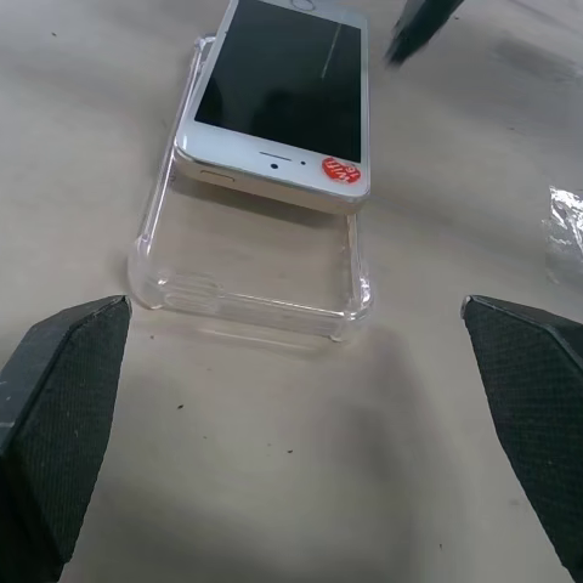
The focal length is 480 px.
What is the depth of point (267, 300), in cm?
12.0
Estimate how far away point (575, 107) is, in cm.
22.5
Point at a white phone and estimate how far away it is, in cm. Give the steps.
Pixel: (273, 126)
Edge pixels: (202, 76), (368, 117)
Span in the image = √((368 - 202)² + (117 - 76)²) = 171 px
Real span ≈ 5.5 cm
Distance from the camera = focal length × real span / span in the image = 480 × 5.5 / 171 = 15.4 cm
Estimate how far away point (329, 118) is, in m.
0.15
